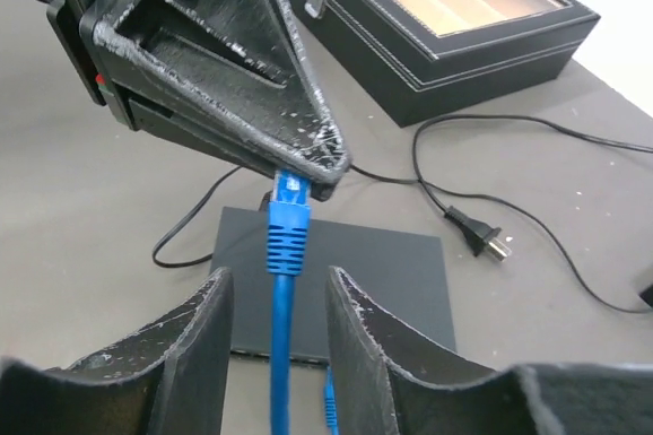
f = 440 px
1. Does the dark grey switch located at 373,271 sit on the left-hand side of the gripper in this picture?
No
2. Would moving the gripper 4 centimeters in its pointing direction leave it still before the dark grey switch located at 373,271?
Yes
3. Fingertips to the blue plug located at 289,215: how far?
2.5 centimeters
